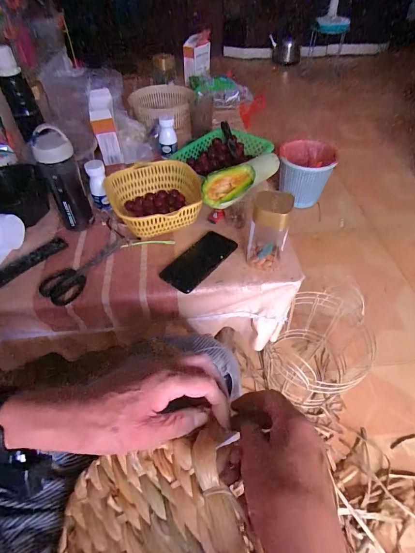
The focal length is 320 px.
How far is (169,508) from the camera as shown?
0.922 ft

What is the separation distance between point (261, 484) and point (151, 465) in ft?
0.397

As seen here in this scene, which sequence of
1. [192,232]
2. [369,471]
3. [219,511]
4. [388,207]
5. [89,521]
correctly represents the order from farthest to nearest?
[388,207], [369,471], [192,232], [89,521], [219,511]

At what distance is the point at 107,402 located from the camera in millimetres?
277

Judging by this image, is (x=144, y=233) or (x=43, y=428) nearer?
(x=43, y=428)

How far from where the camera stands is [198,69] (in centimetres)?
122.5

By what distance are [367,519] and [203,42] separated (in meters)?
1.488

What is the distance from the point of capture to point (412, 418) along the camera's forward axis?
0.826 meters

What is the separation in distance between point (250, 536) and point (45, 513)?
232 millimetres

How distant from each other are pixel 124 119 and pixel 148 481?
958 millimetres

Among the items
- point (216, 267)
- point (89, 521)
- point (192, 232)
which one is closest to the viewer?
point (89, 521)

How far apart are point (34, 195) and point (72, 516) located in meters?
0.569

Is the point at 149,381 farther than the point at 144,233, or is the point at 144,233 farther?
the point at 144,233

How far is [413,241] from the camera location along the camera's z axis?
1.230 m

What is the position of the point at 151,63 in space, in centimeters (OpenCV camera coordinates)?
(-18.4, -70.4, 104.6)

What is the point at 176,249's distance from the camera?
0.652 meters

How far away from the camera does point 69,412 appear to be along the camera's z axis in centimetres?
27.5

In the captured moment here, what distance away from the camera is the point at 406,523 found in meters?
0.682

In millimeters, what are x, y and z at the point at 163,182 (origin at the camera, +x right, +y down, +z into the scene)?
(-105, -223, 751)

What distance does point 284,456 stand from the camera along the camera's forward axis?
230 millimetres

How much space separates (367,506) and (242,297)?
0.555 meters

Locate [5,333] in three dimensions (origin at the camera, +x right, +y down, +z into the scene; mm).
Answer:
(-390, 110, 611)

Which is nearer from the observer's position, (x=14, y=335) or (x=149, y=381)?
(x=149, y=381)
